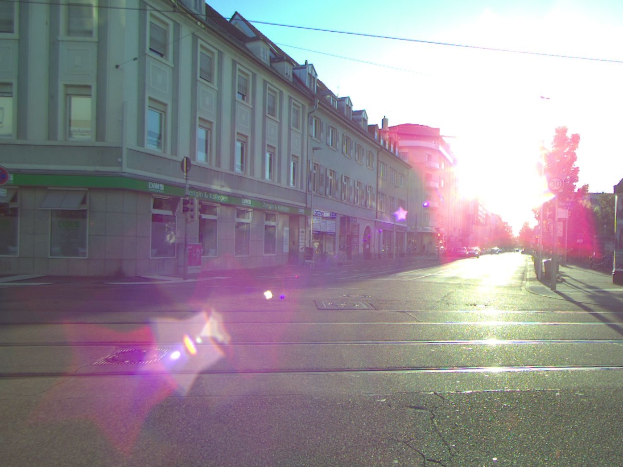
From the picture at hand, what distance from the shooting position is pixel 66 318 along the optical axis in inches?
297

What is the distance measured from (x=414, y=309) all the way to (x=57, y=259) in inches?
573

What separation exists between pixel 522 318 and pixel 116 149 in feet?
50.9

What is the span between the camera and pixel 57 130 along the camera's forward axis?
17634 mm

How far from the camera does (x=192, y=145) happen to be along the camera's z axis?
2103 cm

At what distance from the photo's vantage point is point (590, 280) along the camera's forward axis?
17681 millimetres

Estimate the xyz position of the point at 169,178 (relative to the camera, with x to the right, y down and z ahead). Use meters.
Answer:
(-6.07, -2.26, 19.62)

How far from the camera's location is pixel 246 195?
23911 millimetres

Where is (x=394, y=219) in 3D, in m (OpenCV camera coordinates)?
(9.96, -1.64, 51.43)

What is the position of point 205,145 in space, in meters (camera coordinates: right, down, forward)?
(-5.12, -4.13, 22.14)

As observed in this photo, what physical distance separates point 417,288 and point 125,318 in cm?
865

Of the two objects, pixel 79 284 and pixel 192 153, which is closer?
pixel 79 284

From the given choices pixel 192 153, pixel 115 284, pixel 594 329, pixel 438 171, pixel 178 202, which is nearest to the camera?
pixel 594 329

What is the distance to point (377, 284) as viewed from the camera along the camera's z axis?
47.2ft

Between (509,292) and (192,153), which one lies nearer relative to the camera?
(509,292)

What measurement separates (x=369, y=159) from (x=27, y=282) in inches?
1330

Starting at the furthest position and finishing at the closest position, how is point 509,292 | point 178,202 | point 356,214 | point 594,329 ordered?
point 356,214 > point 178,202 > point 509,292 > point 594,329

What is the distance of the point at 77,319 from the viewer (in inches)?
290

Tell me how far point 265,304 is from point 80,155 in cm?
1198

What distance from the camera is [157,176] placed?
19.2 meters

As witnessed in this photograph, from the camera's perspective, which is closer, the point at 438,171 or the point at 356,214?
the point at 356,214

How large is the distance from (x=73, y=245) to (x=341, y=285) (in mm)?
10416

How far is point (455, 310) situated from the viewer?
8739 mm
